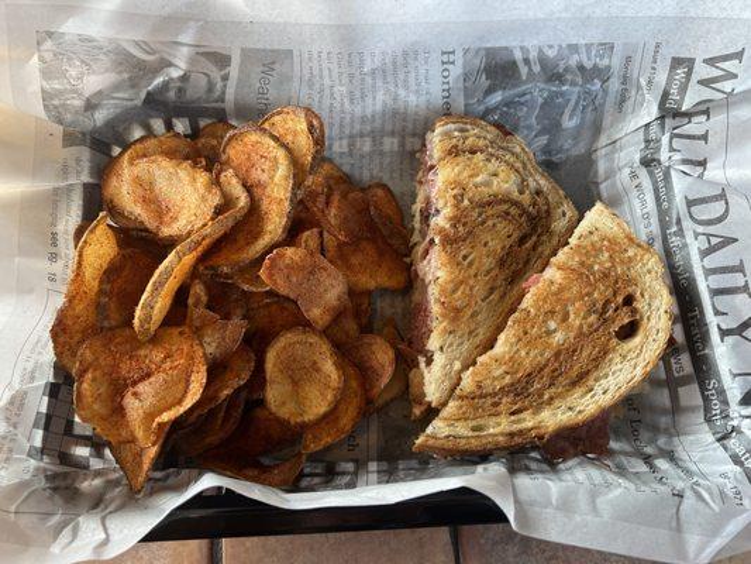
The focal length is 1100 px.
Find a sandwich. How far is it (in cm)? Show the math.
Pixel: (475, 243)
Edge pixels: (438, 406), (500, 130)
Size in the image = √((500 − 438)² + (406 − 130)²) = 283 px
True size ≈ 12.9 cm
Depth = focal length × true size ÷ size in the image = 1100 × 12.9 ÷ 283 = 50.1 cm
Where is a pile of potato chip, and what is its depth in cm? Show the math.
Pixel: (231, 302)
Edge pixels: (138, 488), (319, 119)
Size in the image = √((319 − 138)² + (488 − 119)²) = 411 px
True size ≈ 17.7 cm
Depth = focal length × true size ÷ size in the image = 1100 × 17.7 ÷ 411 = 47.4 cm
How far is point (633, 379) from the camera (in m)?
0.485
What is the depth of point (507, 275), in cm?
50.5
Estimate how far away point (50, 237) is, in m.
0.488
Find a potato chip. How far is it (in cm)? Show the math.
Pixel: (186, 258)
Edge pixels: (135, 332), (241, 185)
Size in the image = √((241 − 135)² + (332 − 185)²) = 181 px
True size ≈ 7.3 cm
Depth = focal length × true size ÷ size in the image = 1100 × 7.3 ÷ 181 = 44.4 cm
